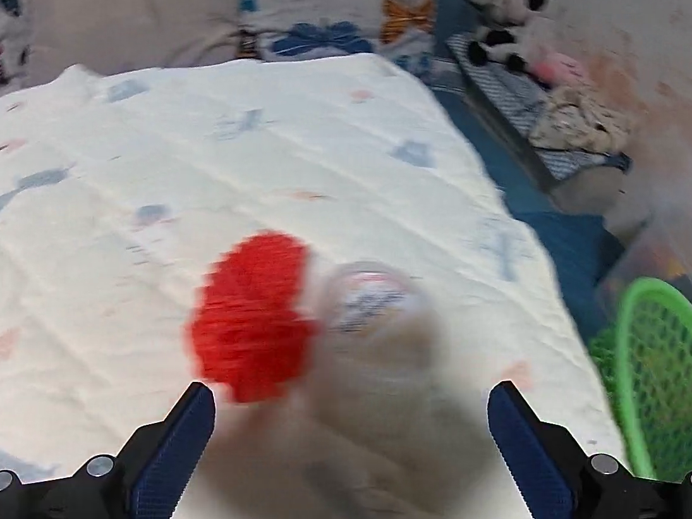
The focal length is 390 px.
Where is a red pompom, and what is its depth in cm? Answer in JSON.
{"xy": [249, 335], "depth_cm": 14.8}
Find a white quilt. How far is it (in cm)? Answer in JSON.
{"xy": [31, 244], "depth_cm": 19.6}
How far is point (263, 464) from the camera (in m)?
0.164
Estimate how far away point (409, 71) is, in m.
1.016
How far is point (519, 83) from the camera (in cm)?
95.3
